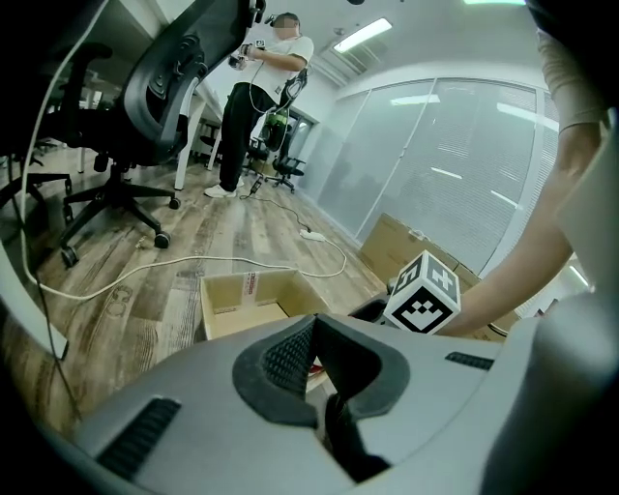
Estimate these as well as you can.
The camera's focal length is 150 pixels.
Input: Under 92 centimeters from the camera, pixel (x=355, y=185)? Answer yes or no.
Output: No
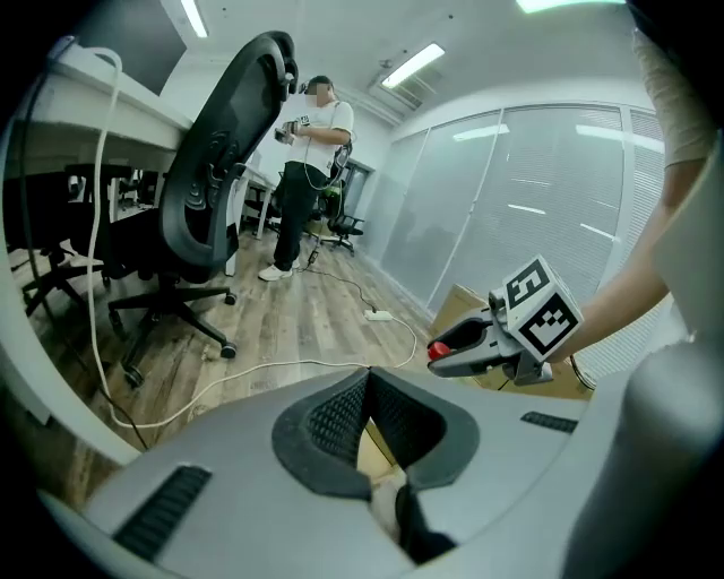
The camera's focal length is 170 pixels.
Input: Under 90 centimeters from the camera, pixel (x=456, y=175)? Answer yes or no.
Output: No
